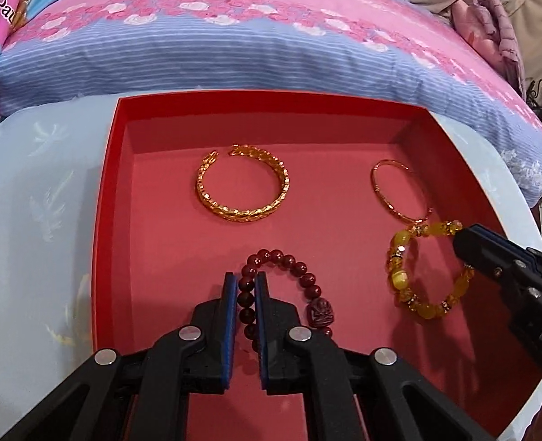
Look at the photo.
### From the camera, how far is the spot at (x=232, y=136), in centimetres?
18.4 centimeters.

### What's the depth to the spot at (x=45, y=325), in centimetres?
10.7 centimeters.

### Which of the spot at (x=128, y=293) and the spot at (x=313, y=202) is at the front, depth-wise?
The spot at (x=128, y=293).

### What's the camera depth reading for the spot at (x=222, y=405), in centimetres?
11.2 centimeters.

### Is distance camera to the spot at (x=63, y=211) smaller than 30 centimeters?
Yes.

